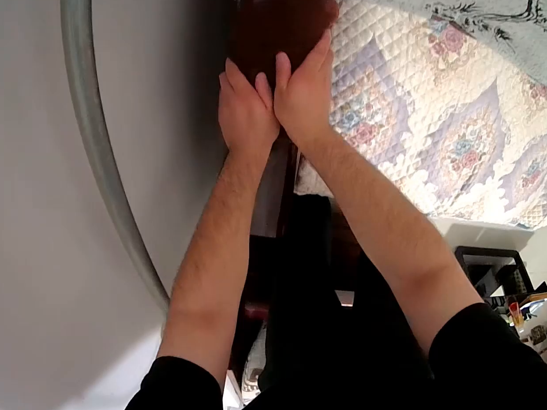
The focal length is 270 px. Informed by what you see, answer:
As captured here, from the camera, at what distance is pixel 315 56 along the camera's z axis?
318mm

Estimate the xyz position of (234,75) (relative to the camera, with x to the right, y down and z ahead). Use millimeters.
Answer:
(-56, -182, 351)

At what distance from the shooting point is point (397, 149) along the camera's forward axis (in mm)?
550

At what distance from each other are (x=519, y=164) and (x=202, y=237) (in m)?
0.753

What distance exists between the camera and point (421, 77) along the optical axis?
426mm

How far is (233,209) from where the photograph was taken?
352 millimetres

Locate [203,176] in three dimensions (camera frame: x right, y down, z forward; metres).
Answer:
(-0.143, -0.059, 0.547)

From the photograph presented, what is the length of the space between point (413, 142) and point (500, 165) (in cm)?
26.4

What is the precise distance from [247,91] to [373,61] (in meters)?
0.256

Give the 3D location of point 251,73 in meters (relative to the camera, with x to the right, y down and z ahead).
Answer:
(-0.032, -0.181, 0.347)

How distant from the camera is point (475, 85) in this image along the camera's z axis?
0.404 metres

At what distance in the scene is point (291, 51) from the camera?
32.5 centimetres

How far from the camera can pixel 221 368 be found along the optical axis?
0.285 m

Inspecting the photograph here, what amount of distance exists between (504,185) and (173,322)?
80.6cm

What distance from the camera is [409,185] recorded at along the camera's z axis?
60.9cm

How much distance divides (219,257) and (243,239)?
0.146 ft

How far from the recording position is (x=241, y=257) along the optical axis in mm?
356

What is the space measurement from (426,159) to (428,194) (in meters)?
0.114
